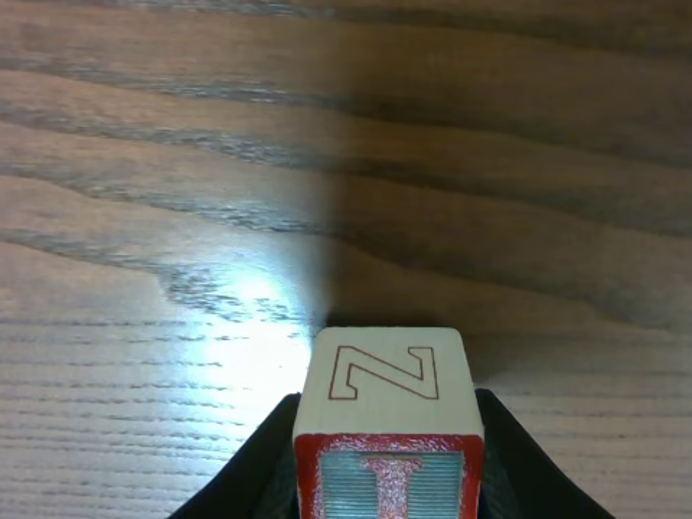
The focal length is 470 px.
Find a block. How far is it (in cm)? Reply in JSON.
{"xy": [389, 430], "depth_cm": 7.2}
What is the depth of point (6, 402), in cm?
11.2
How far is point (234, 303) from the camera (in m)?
0.101
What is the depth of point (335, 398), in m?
0.078
